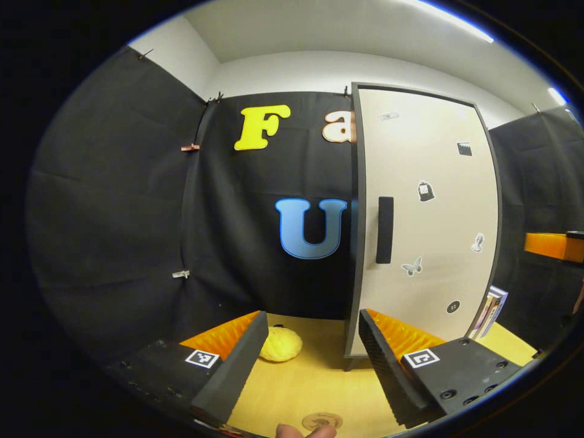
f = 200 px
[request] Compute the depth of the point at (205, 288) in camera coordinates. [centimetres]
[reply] 96.3 centimetres, roughly.
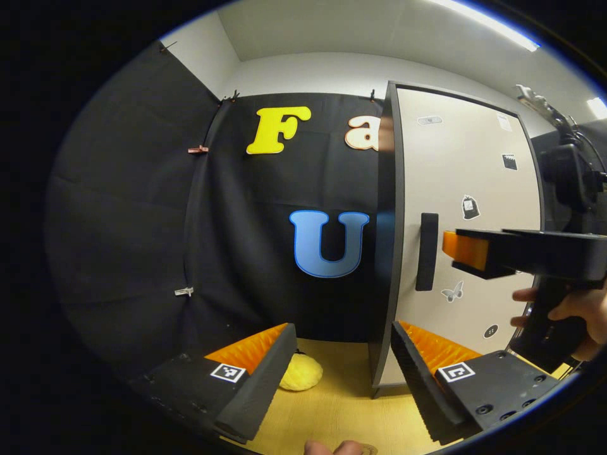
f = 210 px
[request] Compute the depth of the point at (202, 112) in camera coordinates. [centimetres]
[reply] 81.2 centimetres, roughly.
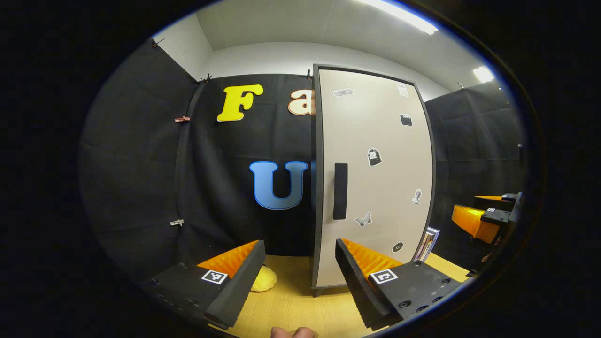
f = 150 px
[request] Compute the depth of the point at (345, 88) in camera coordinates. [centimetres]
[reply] 37.2 centimetres, roughly.
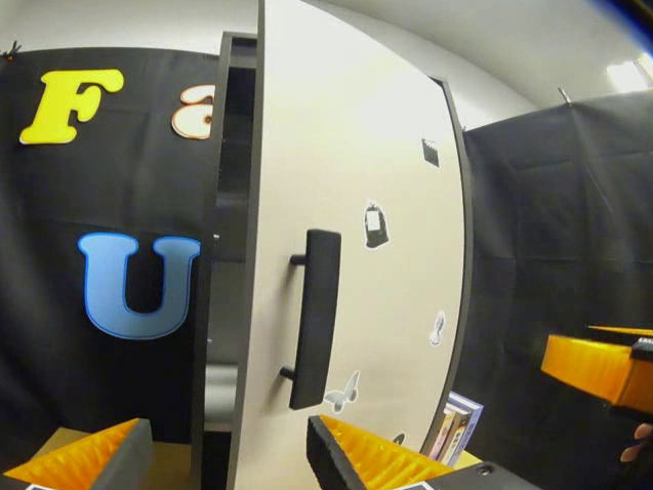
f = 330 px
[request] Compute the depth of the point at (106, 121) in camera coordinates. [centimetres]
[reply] 80.2 centimetres, roughly.
